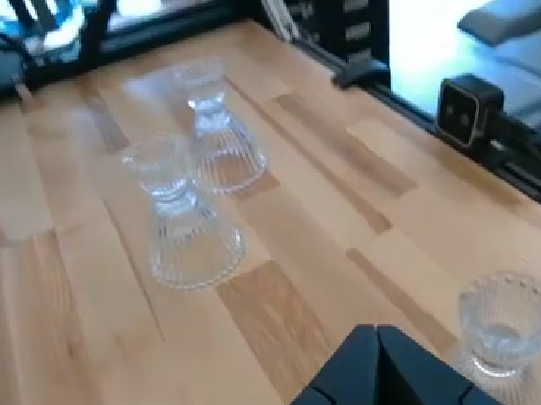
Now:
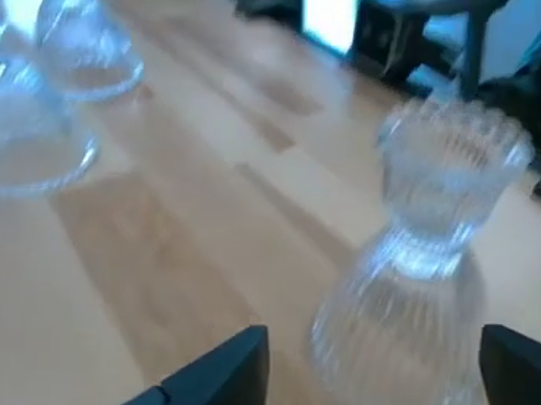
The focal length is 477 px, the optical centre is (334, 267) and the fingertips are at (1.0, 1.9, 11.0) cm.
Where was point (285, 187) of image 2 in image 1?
[386, 269]
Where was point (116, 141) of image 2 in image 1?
[256, 233]
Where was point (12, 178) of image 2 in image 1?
[191, 276]
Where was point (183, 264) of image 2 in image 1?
[318, 344]
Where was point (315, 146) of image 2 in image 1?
[410, 225]
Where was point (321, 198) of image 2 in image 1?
[418, 280]
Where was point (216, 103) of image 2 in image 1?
[326, 187]
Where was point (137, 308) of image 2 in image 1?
[290, 382]
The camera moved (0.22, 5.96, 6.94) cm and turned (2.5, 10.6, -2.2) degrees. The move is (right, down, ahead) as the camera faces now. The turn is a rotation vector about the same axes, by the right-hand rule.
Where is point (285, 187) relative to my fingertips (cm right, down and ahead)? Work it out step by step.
Match in image 1: (386, 269)
Lens distortion: small
Without the rotation = (386, 269) rotated by (-2.5, -10.6, 2.2) degrees = (297, 290)
Parallax in y = 290 - 187 = 103 px
Pixels from centre = 290 - 267 = 23 px
Depth = (focal length * move down - pixels from centre * move ahead) / parallax = (477 * 5.96 - 23 * 6.94) / 103 = (2842.92 - 159.62) / 103 = 2683.3 / 103 = 26.1 cm
Right of the camera = (x - centre x) * depth / focal length = (285 - 334) * 26.1 / 477 = -2.7 cm
Down from the camera = (y - centre y) * depth / focal length = (187 - 267) * 26.1 / 477 = -4.4 cm
Offset = (right, down, depth) - fingertips = (-2.7, -4.4, 26.1) - (1.0, 1.9, 11.0) = (-3.7, -6.3, 15.1) cm
Is that point where the fingertips would close? no
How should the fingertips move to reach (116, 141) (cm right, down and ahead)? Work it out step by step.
Match in image 1: (256, 233)
Lens distortion: small
Without the rotation = (256, 233) rotated by (-2.5, -10.6, 2.2) degrees = (163, 248)
Parallax in y = 248 - 141 = 107 px
Pixels from centre = 248 - 267 = -19 px
Depth = (focal length * move down - pixels from centre * move ahead) / parallax = (477 * 5.96 - (-19) * 6.94) / 107 = (2842.92 - (-131.86)) / 107 = 2974.78 / 107 = 27.8 cm
Right of the camera = (x - centre x) * depth / focal length = (116 - 334) * 27.8 / 477 = -12.7 cm
Down from the camera = (y - centre y) * depth / focal length = (141 - 267) * 27.8 / 477 = -7.3 cm
Offset = (right, down, depth) - fingertips = (-12.7, -7.3, 27.8) - (1.0, 1.9, 11.0) = (-13.7, -9.2, 16.8) cm
Is that point where the fingertips would close? no
